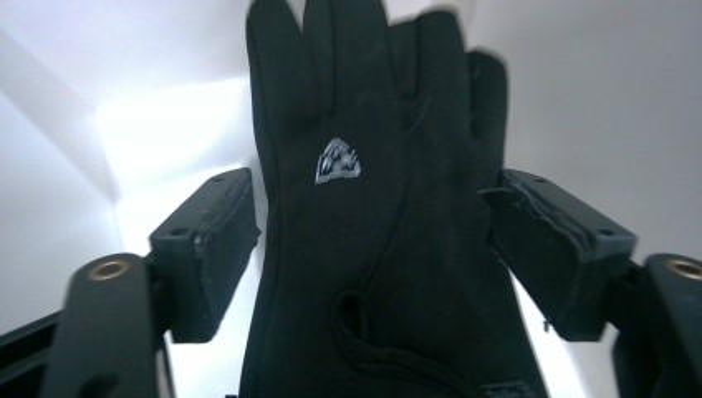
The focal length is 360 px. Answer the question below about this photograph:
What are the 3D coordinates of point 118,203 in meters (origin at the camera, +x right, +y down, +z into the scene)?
(-0.130, 0.002, 0.200)

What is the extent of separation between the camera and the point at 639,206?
9.11 inches

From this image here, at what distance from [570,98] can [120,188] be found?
0.290 m

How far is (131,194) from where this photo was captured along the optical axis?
20.2cm

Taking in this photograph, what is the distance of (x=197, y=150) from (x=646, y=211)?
286 millimetres

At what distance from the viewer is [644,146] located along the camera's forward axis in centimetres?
23.2

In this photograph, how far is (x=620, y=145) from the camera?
0.236 meters

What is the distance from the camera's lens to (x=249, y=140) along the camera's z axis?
0.218 m

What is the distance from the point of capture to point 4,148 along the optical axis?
17.9 cm

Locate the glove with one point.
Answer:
(365, 206)

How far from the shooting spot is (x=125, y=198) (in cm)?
20.1

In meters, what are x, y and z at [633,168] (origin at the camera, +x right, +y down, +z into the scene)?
(0.186, -0.020, 0.235)

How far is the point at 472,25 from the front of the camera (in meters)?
0.259
